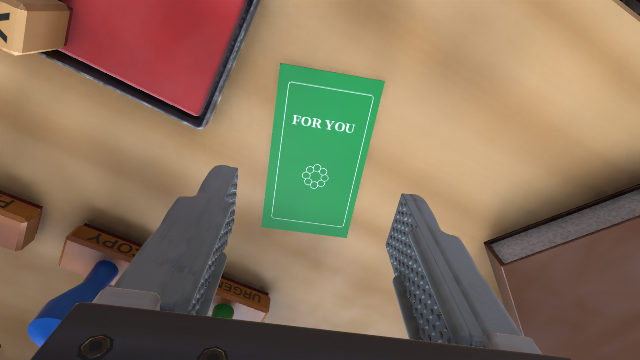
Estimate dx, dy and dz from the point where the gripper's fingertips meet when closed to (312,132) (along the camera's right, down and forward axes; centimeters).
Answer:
(-0.2, -3.9, 4.1)

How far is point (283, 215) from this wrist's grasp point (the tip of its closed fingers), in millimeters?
68

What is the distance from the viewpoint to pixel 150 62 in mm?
164

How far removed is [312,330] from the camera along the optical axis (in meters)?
0.06

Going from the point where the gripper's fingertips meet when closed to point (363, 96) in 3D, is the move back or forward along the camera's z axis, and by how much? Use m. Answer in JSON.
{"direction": "forward", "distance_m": 0.033}

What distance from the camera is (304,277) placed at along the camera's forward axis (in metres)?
0.24

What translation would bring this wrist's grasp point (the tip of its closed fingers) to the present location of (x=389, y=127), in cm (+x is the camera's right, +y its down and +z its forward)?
(4.0, -4.2, 4.2)

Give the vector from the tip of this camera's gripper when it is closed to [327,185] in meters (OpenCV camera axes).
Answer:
(0.006, -0.009, 0.056)

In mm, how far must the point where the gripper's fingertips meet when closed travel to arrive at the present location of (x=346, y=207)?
65

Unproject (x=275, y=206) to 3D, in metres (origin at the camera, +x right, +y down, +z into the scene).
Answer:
(-0.027, 0.016, 0.214)

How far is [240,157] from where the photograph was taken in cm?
20.1

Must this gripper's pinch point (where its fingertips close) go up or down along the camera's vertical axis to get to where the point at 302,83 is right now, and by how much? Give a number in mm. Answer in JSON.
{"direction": "up", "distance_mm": 63}

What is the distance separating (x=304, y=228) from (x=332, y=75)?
0.313 ft

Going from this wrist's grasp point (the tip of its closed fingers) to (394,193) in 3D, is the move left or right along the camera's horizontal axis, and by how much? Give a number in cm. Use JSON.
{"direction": "right", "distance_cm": 4.7}

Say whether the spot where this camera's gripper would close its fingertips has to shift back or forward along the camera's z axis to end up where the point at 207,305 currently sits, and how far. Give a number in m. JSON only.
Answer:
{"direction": "back", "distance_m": 0.046}

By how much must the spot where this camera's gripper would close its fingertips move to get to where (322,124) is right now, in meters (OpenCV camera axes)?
(0.003, -0.043, 0.039)

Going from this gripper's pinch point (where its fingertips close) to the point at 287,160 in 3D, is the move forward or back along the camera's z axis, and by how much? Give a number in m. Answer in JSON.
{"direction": "forward", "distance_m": 0.048}

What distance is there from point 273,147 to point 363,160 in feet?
0.17

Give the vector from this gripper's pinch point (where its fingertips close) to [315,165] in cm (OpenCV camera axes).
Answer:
(-0.1, -2.1, 5.0)

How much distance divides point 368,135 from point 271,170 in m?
0.06
